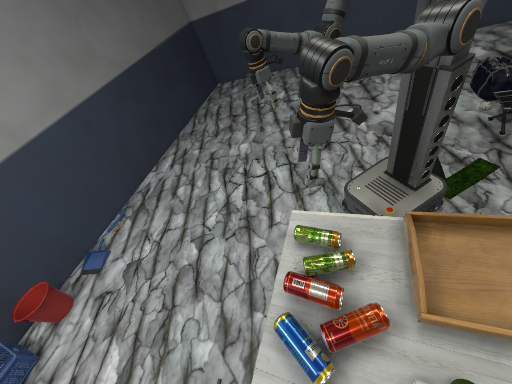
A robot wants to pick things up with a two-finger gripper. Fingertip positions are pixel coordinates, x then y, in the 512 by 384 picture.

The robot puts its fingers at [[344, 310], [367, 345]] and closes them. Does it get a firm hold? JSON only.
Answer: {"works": true}

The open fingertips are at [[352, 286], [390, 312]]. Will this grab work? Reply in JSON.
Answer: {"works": false, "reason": "slips"}

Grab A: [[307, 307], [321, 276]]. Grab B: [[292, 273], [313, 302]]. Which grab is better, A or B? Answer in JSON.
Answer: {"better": "A", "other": "finger_hits_object"}

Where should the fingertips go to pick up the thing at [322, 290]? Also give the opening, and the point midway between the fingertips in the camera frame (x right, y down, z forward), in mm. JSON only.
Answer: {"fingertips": [[309, 305], [316, 276]], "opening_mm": 76, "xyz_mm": [148, 257, 571]}

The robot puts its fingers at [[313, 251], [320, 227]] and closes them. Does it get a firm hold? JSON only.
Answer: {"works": true}

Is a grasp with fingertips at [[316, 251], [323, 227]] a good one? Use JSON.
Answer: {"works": true}

